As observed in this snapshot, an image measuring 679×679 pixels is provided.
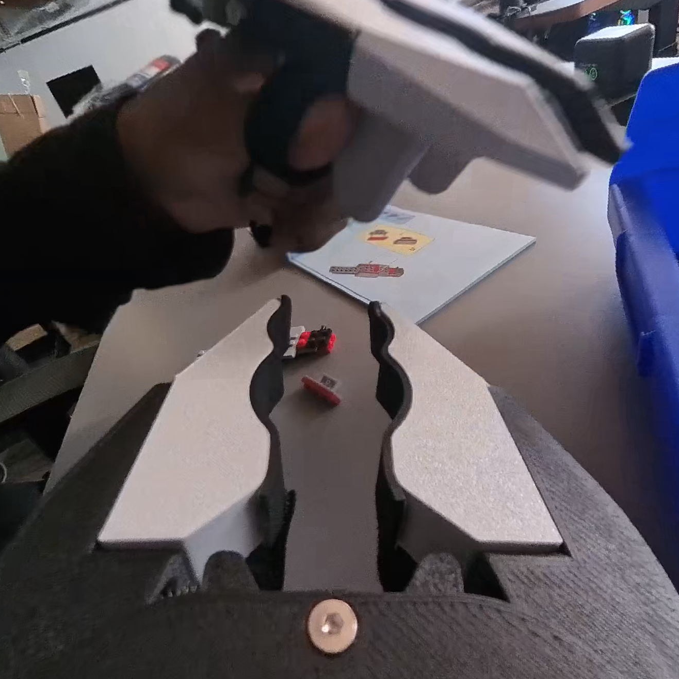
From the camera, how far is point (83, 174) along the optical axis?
208mm

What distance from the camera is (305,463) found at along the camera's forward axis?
0.737ft

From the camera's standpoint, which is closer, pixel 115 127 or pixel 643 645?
pixel 643 645

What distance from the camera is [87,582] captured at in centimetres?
5.7

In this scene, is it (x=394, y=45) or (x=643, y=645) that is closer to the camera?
(x=643, y=645)

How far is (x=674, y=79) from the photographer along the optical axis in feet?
0.685

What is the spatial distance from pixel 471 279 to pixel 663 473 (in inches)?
6.68

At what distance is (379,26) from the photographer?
105 mm

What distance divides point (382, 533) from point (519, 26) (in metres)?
1.396

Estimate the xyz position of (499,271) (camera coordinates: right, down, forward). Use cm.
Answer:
(11.5, -4.9, 30.1)

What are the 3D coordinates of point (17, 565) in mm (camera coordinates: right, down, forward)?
(-46, 32, 58)

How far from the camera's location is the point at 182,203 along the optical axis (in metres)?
0.208

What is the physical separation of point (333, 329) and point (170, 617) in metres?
0.266

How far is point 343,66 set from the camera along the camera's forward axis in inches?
4.25

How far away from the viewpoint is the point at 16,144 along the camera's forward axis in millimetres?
2152

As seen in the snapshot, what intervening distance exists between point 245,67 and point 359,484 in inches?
7.12

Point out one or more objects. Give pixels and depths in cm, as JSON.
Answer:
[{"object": "brown table", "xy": [535, 381], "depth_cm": 21.6}, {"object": "open instruction booklet", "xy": [423, 263], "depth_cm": 34.1}]
